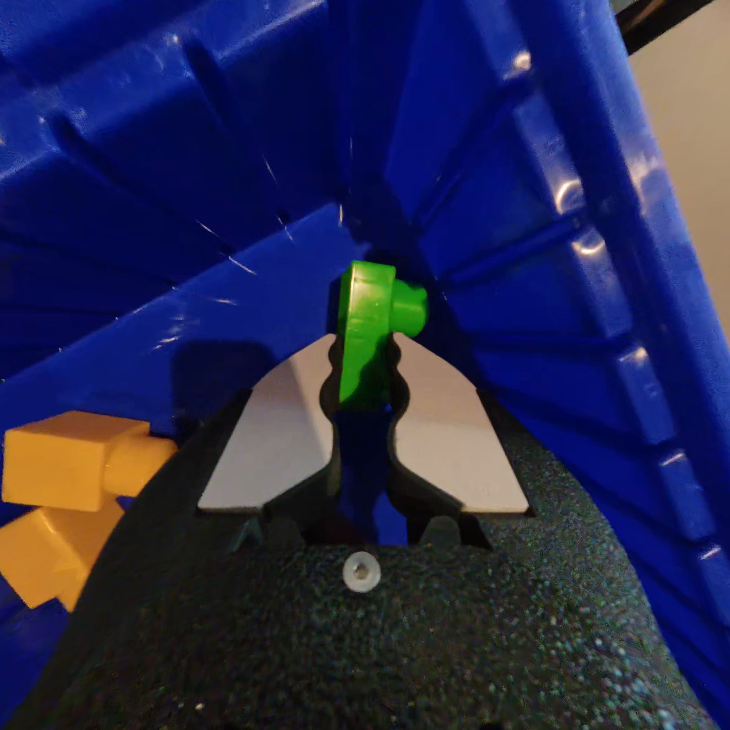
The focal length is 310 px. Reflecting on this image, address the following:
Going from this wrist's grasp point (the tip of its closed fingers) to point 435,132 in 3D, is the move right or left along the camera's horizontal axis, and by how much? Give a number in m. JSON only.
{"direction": "right", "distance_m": 0.023}

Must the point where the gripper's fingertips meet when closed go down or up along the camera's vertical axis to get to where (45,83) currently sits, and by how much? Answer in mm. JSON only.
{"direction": "up", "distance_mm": 44}

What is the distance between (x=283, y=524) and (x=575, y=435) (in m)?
0.109

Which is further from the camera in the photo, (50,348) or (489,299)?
(50,348)

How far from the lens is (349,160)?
12.6 centimetres

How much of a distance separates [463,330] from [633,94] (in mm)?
106

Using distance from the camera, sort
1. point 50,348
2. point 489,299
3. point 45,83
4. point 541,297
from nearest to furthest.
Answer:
point 45,83
point 541,297
point 489,299
point 50,348

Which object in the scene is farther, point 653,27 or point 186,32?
point 653,27

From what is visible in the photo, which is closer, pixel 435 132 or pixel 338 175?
pixel 435 132

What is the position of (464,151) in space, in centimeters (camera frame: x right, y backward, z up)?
(2.9, -9.0, 6.3)

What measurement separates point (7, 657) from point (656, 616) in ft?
0.868

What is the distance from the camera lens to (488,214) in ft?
0.312

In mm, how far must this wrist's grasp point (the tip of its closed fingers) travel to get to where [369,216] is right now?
65

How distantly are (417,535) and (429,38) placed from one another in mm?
197

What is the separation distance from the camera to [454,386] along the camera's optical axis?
9.5cm

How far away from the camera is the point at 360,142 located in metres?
0.118

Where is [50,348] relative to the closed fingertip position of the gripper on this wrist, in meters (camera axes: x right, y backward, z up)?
(-0.149, -0.003, -0.004)

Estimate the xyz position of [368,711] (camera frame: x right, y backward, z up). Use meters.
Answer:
(0.000, -0.037, -0.041)

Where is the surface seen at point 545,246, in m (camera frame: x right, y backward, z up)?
(0.048, -0.081, 0.032)

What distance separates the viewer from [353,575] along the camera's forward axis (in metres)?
0.051

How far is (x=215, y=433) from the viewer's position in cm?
7.9

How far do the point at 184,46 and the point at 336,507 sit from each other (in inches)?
7.21

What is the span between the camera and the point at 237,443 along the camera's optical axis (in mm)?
76

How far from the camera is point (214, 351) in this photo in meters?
0.158

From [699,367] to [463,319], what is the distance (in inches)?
3.60

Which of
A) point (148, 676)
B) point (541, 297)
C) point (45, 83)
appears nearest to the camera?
point (148, 676)

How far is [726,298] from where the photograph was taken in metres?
0.175
